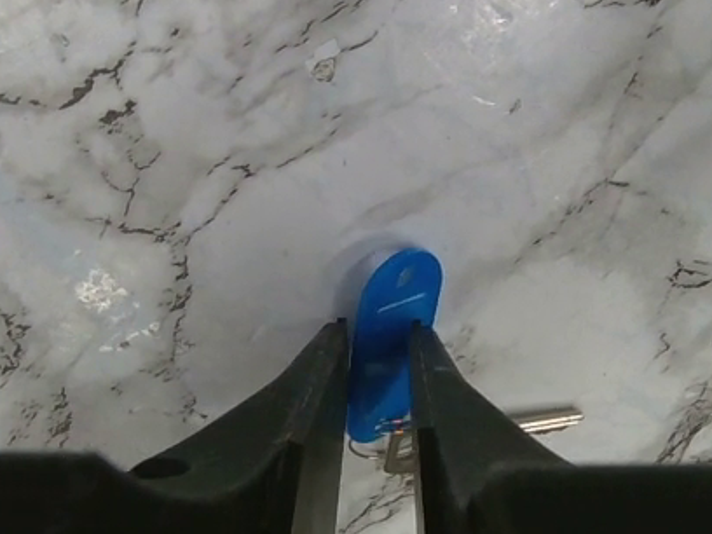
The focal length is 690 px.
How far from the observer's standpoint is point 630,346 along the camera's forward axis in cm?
16.9

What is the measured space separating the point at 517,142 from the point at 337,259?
44 millimetres

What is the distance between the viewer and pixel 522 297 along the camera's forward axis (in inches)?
6.15

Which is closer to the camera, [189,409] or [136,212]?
[136,212]

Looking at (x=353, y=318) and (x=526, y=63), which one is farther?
(x=353, y=318)

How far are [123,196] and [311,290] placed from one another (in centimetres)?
4.2

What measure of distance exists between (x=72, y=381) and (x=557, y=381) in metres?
0.113

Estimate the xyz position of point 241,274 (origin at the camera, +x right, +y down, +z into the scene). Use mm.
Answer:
(-23, 2, 142)

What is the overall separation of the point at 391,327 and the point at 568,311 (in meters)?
0.044

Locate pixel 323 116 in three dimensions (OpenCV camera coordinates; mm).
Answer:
(-6, -28, 129)

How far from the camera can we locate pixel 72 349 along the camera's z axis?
145 mm

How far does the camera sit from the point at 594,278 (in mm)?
156

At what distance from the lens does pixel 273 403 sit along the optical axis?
10.0cm

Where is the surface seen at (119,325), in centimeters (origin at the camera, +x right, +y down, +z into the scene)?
(-4.8, 1.2, 14.4)

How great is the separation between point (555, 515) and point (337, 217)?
11.0cm

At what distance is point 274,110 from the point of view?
127 millimetres

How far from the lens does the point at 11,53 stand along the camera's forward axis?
11.6 centimetres

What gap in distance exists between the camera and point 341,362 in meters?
0.131

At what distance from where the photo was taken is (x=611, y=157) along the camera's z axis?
14.2cm

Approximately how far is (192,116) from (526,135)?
0.065 m
